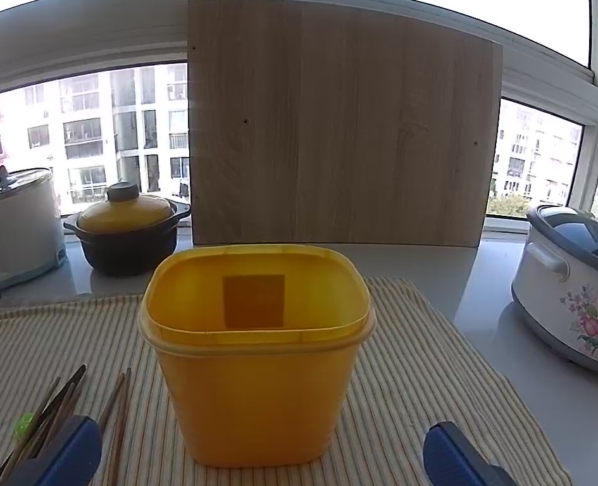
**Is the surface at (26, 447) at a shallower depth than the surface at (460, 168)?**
yes

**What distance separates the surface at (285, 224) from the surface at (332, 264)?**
About 37.2cm, straight-line.

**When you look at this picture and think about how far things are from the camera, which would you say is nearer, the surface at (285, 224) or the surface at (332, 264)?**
The surface at (332, 264).

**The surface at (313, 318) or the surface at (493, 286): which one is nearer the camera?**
The surface at (313, 318) is nearer.

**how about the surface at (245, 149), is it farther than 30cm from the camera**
yes

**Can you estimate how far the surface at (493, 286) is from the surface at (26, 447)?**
roughly 66.1cm

